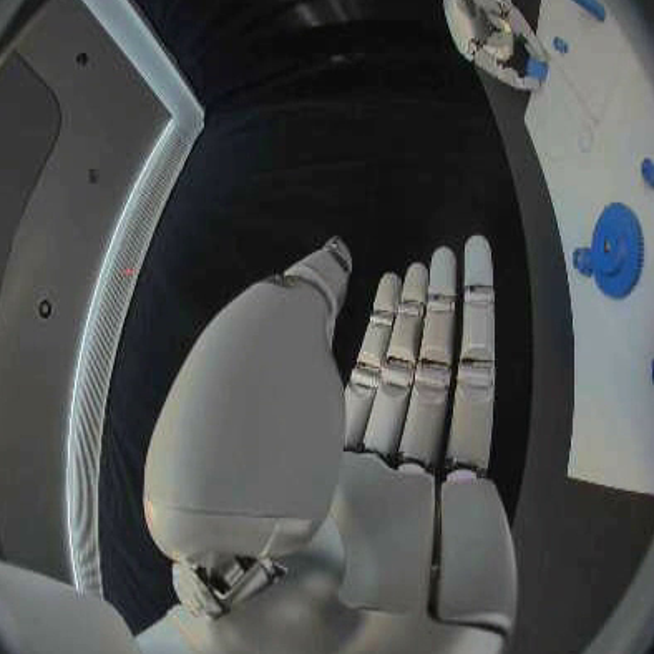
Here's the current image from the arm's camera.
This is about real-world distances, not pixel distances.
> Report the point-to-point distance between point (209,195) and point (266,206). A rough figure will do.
43 cm
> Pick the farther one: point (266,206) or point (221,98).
point (221,98)
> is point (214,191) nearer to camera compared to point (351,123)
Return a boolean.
false
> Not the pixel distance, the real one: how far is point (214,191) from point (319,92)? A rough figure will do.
70 cm
